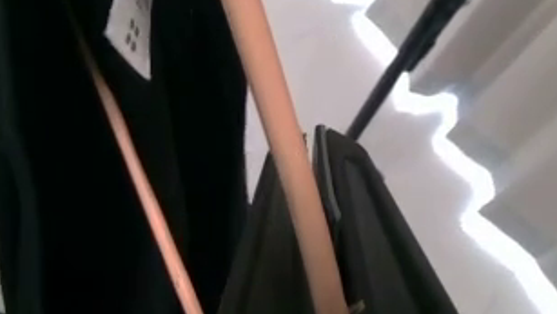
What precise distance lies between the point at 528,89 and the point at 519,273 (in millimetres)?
381

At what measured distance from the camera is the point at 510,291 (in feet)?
3.971

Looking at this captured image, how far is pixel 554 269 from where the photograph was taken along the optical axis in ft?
3.915

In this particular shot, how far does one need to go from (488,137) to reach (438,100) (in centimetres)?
16.7

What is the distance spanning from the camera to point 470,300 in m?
1.185

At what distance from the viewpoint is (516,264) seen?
124.0 cm

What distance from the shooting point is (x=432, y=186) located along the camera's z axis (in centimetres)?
130.7

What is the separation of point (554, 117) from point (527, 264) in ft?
1.038

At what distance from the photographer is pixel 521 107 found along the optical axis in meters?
1.198

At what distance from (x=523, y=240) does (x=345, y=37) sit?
633mm

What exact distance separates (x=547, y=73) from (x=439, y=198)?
0.339 metres

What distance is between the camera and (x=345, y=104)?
53.76 inches

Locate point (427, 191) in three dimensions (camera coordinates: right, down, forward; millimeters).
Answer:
(325, 76, 1295)

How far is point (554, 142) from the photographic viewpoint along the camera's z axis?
1140mm

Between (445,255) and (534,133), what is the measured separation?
0.304 m

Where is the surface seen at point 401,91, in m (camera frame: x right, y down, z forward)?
(0.293, -0.156, 1.407)

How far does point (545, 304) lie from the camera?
120.4 centimetres

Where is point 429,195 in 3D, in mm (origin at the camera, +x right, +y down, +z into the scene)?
(329, 83, 1293)
